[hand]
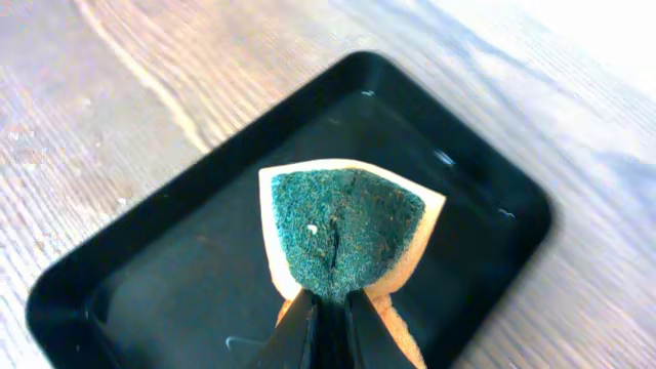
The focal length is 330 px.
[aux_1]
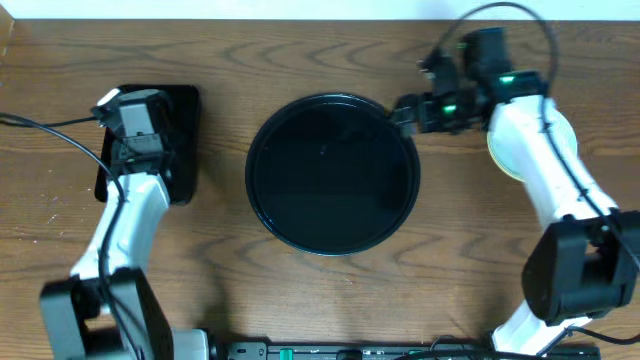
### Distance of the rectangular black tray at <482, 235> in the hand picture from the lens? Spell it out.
Ten inches.

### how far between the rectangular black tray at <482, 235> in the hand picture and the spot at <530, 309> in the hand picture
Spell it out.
Two inches.

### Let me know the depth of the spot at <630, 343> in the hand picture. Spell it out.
Nine inches.

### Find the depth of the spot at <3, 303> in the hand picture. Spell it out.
Eight inches.

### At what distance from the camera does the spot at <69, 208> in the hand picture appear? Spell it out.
Nine inches.

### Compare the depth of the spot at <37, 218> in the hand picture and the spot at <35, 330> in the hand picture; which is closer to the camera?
The spot at <35, 330> in the hand picture.

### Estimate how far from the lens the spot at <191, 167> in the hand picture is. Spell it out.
Eight inches.

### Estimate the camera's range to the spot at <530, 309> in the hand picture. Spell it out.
Nine inches.

